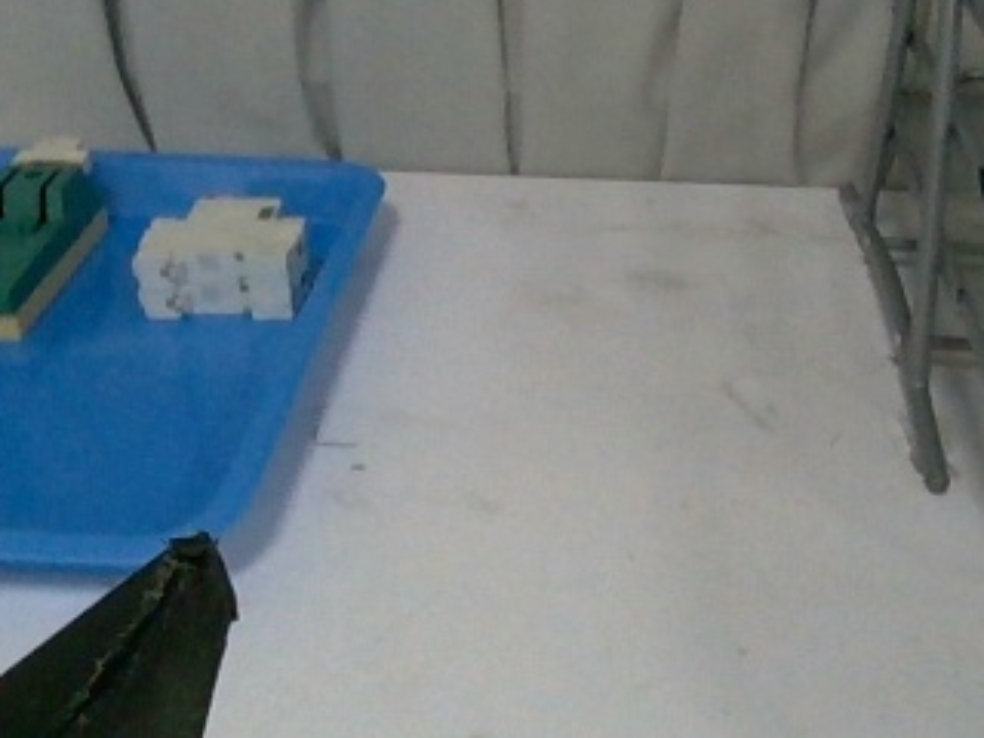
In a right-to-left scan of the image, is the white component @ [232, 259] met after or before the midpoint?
after
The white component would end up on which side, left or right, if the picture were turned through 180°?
right
